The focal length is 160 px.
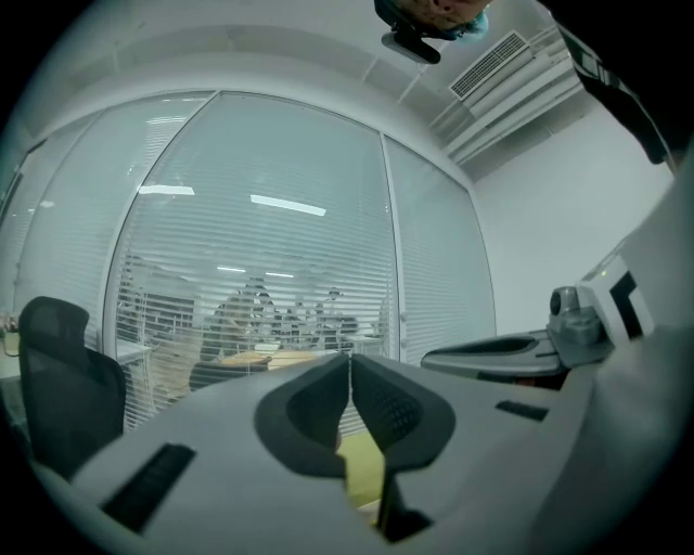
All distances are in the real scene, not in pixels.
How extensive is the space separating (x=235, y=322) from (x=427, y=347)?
740 millimetres

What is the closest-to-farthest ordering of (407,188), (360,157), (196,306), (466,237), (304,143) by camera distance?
(196,306) < (304,143) < (360,157) < (407,188) < (466,237)

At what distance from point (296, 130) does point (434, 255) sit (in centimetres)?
94.8

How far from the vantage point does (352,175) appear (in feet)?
2.29

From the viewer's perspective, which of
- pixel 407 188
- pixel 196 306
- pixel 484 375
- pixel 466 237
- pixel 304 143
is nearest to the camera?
pixel 484 375

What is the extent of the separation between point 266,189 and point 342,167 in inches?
14.60

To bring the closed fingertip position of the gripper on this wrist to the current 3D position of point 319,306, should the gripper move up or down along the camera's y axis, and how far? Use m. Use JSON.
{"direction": "down", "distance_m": 0.042}

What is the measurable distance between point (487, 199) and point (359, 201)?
163.7 centimetres

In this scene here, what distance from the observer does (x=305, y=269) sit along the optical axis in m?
0.52

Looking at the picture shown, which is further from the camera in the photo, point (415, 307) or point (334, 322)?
point (415, 307)

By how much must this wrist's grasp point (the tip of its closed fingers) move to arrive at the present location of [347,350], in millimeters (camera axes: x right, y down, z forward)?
(-8, 197, 414)

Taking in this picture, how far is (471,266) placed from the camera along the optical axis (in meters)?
0.96

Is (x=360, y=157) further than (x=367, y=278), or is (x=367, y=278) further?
(x=360, y=157)

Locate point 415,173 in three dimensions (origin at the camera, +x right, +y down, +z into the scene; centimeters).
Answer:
(44.7, -67.5, 92.5)

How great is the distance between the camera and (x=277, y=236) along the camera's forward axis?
504 millimetres

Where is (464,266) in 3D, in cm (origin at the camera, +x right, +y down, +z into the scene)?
(75.2, -6.8, 92.1)

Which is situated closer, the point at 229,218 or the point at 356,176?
the point at 229,218

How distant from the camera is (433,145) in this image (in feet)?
4.08

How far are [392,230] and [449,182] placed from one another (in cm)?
99.6

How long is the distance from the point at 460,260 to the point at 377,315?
2.367ft

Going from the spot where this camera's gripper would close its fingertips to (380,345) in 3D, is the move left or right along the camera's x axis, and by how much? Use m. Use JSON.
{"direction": "right", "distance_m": 0.112}

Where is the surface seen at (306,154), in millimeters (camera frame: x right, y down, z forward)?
(-184, -547, 621)

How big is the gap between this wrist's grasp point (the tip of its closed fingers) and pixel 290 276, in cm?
43.5

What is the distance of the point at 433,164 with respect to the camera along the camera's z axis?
109.8cm

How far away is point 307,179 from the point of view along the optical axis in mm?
595

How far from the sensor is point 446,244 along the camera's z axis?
87.2 centimetres

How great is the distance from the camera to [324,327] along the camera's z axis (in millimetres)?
511
